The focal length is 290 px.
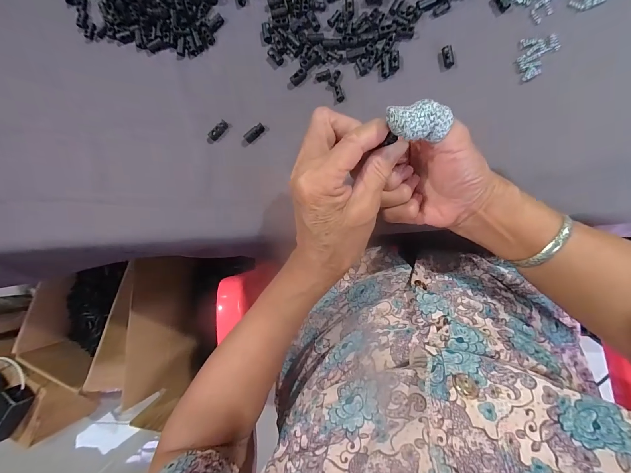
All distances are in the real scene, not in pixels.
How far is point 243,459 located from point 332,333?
13.8cm

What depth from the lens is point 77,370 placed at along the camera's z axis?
812 millimetres

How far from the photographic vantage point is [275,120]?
1.045 ft

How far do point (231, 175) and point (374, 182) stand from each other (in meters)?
0.196

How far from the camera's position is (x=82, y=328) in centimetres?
80.7

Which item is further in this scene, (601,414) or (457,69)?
(457,69)

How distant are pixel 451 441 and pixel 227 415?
186mm

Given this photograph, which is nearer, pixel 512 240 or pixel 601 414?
pixel 601 414

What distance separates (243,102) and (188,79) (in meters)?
0.078

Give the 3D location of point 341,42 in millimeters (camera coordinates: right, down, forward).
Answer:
(27, -204, 308)

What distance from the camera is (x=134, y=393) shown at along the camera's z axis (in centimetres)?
59.0

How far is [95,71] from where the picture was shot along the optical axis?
54.1cm

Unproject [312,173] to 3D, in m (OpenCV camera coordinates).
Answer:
(-0.002, -0.041, 0.193)

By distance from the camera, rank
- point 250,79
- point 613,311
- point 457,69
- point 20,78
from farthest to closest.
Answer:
point 20,78 > point 250,79 > point 457,69 > point 613,311

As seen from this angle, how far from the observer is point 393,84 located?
0.300m

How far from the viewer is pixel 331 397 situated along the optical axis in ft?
0.695

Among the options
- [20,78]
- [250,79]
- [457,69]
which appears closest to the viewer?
[457,69]

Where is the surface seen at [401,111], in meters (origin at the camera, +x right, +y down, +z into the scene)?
(0.055, -0.080, 0.187)

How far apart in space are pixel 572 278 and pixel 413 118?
0.183m

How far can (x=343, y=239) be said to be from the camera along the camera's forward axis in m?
0.209

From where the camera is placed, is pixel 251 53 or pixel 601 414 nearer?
pixel 601 414

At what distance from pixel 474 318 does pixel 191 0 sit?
0.439 metres

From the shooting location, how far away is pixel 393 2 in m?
0.302
